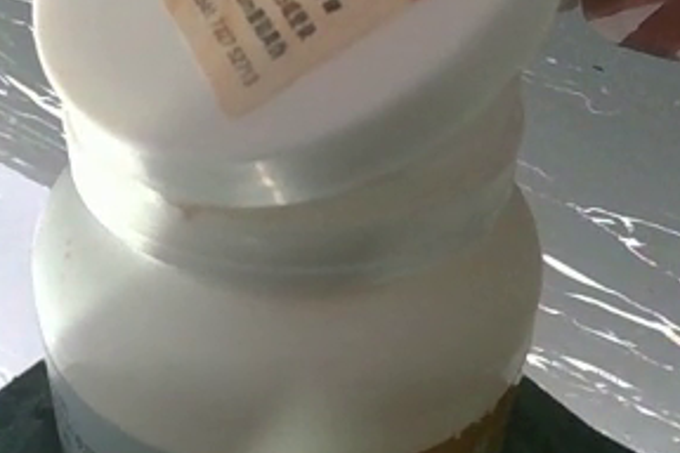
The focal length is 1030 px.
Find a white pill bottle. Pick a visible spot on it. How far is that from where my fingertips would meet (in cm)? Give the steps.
Where the fingertips would meet: at (293, 374), depth ≈ 14.9 cm
White pill bottle: at (296, 5), depth ≈ 7.1 cm
Ahead = object depth - fingertip depth = 7.1 - 14.9 = -7.8 cm
Right of the fingertips ≈ 0.1 cm
Down from the fingertips ≈ -3.5 cm
Distance = √(ahead² + right² + down²) = √((-7.8)² + 0.1² + (-3.5)²) = 8.5 cm
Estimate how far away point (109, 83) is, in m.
0.073
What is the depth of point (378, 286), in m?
0.083
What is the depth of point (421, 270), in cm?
8.4
